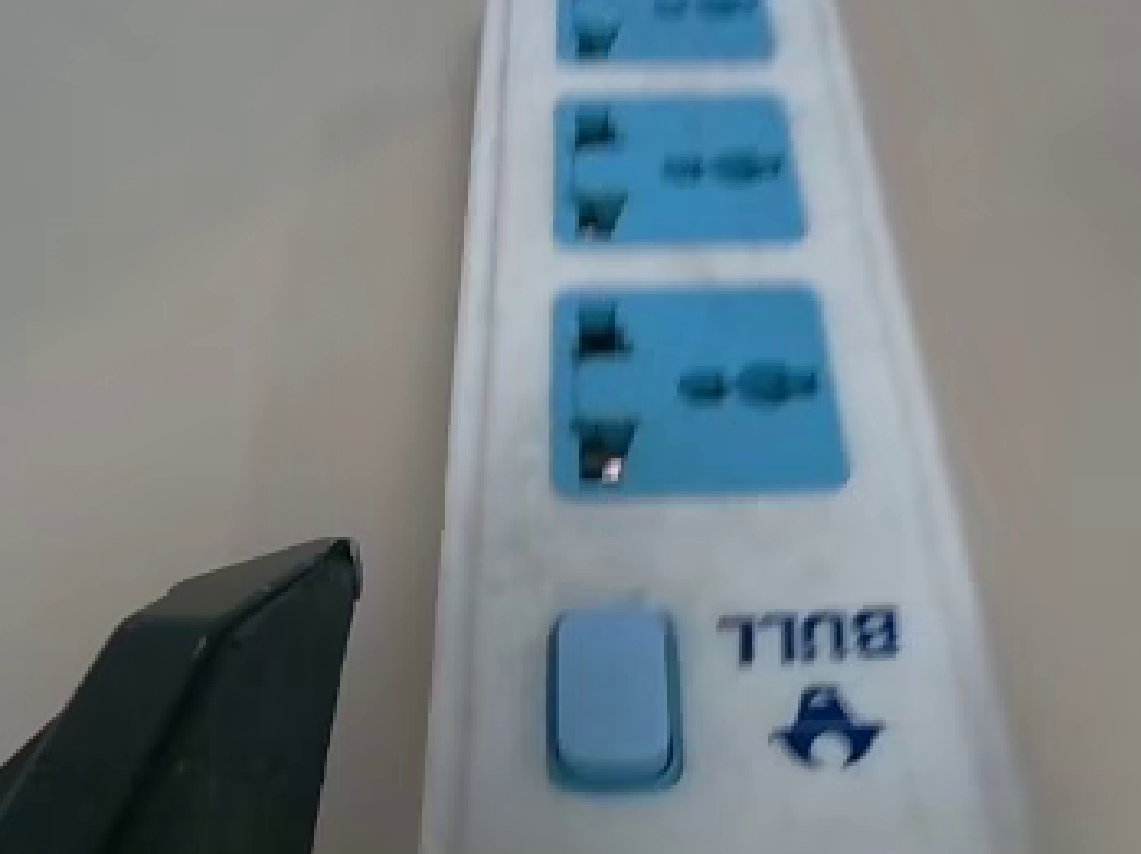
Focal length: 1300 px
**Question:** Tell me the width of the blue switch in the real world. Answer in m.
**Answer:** 0.01

